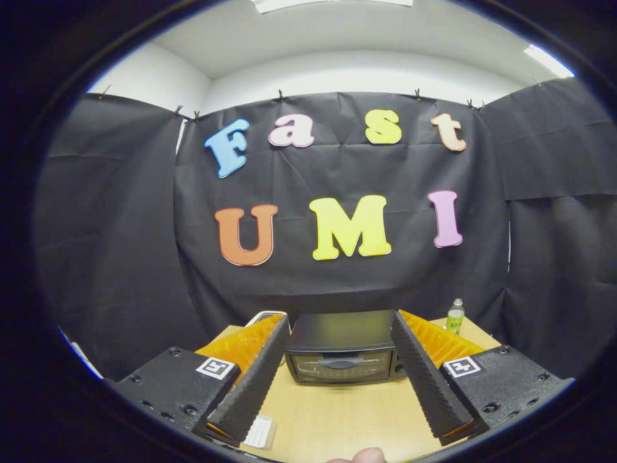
is the black toaster oven at (342, 347) further away than 0.3 m from cam
Yes or no?
=> yes
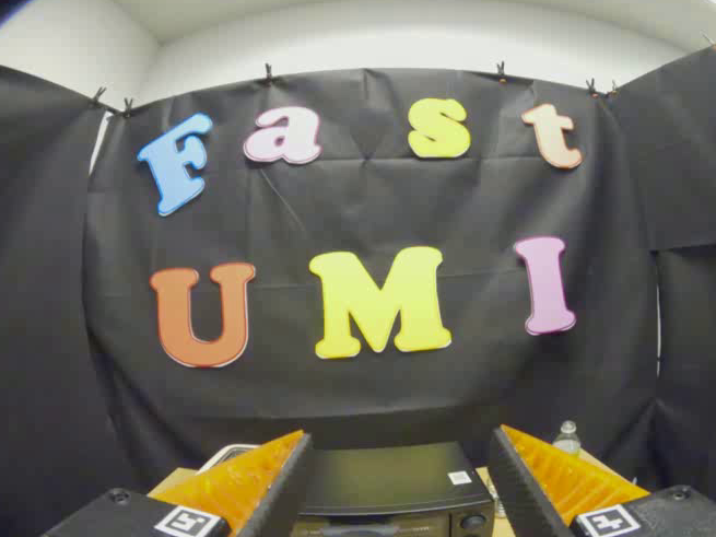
is the spot at pixel (507, 81) further away than 0.5 m from cam
Yes or no?
=> yes
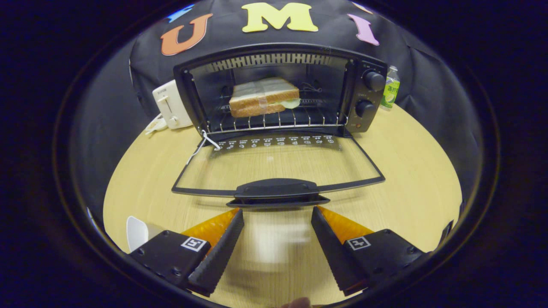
is the white pop-up toaster at (171, 105) further away than 0.5 m from cam
Yes or no?
=> no
